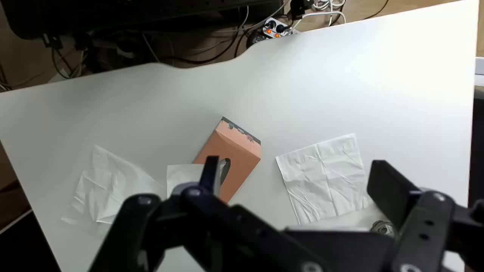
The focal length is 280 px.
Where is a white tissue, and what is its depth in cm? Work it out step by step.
Location: (321, 168)
Endpoints: (287, 191), (363, 169)
Size in the image = √((363 - 287)² + (191 - 169)²) = 79 px
True size ≈ 20.6 cm
Distance from the camera = focal length · true size / size in the image = 280 · 20.6 / 79 = 73.0 cm
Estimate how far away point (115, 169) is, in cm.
75.4
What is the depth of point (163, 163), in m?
0.745
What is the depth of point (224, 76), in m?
0.673
